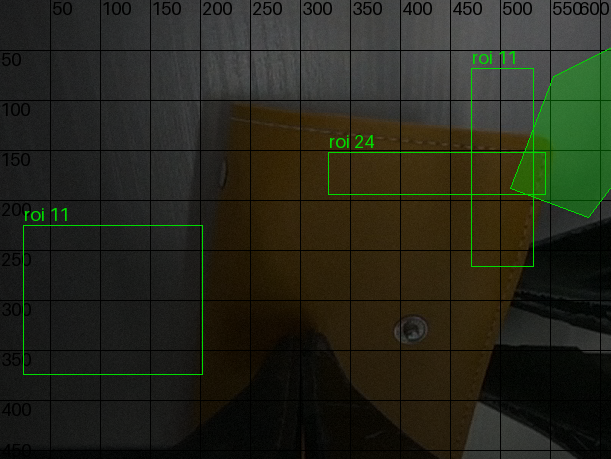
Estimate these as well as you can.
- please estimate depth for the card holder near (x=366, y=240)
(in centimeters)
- 13.8 centimeters.
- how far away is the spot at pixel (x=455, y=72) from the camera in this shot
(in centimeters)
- 16.3 centimeters.
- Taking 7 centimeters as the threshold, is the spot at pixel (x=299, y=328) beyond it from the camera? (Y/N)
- Y.
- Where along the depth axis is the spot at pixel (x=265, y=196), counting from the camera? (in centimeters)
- 13.1 centimeters.
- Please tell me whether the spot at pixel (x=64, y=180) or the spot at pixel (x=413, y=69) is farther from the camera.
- The spot at pixel (x=413, y=69).
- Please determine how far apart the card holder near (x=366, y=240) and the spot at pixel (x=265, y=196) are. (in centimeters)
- 2.6 centimeters.
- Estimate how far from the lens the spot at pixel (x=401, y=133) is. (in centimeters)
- 13.0 centimeters.
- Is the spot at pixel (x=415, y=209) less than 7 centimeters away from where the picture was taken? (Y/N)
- N.
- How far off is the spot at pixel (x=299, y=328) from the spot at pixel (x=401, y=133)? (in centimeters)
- 5.2 centimeters.
